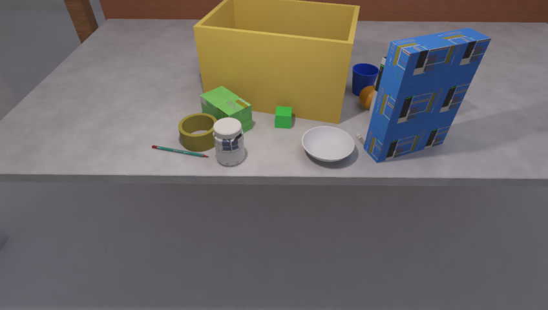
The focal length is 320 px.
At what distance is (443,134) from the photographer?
0.779 metres

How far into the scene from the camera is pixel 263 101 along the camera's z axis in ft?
2.868

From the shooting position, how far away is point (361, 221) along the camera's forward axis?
5.149 ft

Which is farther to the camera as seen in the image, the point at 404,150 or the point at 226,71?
the point at 226,71

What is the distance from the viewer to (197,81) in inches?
40.35

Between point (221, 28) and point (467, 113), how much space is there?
698 millimetres

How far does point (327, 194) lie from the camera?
1695mm

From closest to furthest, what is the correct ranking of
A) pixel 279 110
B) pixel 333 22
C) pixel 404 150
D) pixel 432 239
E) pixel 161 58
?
1. pixel 404 150
2. pixel 279 110
3. pixel 333 22
4. pixel 161 58
5. pixel 432 239

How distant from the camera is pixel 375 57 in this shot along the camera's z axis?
3.796ft

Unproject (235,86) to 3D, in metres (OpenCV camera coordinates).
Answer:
(-0.102, -0.183, 0.865)

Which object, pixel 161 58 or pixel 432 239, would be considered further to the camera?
pixel 432 239

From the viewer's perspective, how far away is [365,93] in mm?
881

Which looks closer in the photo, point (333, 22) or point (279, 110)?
point (279, 110)

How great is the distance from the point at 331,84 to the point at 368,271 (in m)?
0.924

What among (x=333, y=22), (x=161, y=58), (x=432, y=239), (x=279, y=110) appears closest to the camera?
(x=279, y=110)

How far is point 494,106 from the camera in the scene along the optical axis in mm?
928

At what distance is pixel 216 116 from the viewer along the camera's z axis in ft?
2.662

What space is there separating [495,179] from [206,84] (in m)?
0.739

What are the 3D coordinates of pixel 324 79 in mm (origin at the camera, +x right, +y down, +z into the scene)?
(121, -183, 788)

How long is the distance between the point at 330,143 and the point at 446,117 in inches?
10.44

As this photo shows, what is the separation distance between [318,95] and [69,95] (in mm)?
728

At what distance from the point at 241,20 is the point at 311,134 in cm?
45.9

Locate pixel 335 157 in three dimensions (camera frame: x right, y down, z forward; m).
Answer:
(0.143, 0.007, 0.759)
